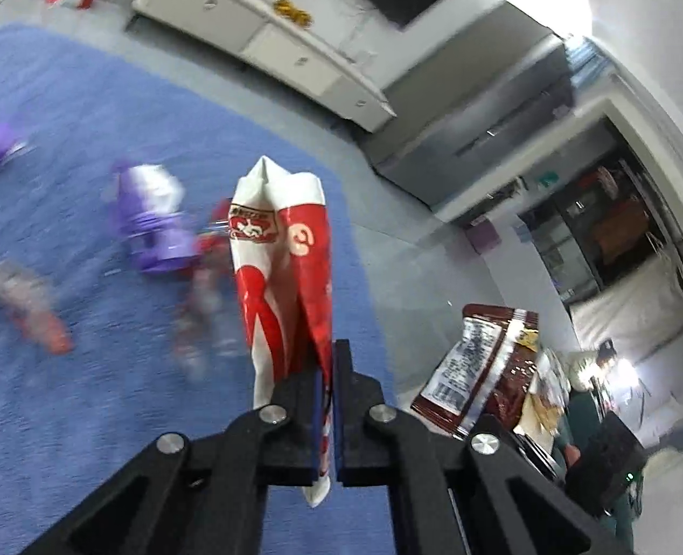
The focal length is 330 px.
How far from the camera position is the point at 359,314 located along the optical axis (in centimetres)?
38.6

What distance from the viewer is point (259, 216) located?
4.14 inches

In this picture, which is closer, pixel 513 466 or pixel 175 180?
pixel 513 466

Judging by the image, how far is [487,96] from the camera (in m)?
1.79

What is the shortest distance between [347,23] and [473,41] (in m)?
0.94

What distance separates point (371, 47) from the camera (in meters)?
1.86

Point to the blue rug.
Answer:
(36, 411)

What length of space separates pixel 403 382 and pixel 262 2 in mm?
1946

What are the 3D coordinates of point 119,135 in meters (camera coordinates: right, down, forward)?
(-0.204, -0.129, 0.234)

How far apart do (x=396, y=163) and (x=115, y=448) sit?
7.632 ft

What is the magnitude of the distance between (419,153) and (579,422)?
2.59 m

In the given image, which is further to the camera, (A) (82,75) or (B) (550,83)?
(B) (550,83)

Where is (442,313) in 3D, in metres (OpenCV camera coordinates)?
(0.616, 0.225, 1.950)

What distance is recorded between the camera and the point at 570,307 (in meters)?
3.38

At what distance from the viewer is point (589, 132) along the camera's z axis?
10.129 feet

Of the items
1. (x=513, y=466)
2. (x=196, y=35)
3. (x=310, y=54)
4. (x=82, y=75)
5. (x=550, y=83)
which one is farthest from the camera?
(x=550, y=83)

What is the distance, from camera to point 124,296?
188mm

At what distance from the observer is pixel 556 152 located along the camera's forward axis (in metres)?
3.35
